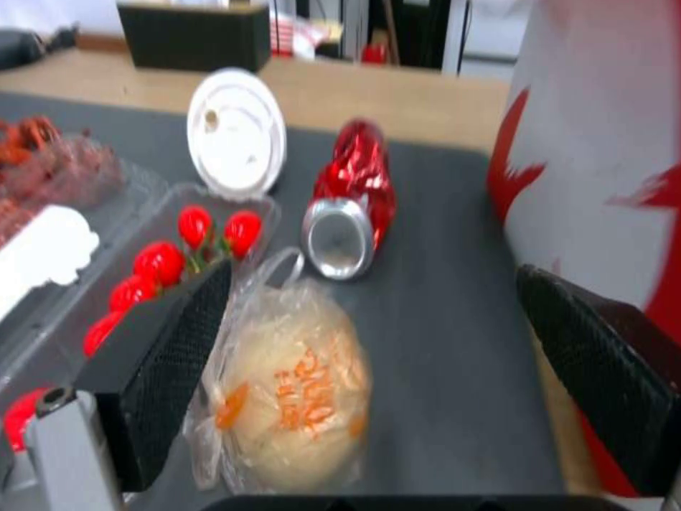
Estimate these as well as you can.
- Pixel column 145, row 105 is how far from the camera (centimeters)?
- about 51.3 cm
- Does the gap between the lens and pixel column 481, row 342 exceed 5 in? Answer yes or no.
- yes
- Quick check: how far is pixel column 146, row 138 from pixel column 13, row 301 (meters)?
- about 0.247 m
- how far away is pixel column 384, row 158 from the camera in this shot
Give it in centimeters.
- about 32.4 cm
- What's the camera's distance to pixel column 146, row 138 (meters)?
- about 0.442 m
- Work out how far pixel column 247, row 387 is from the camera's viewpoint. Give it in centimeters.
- about 16.5 cm
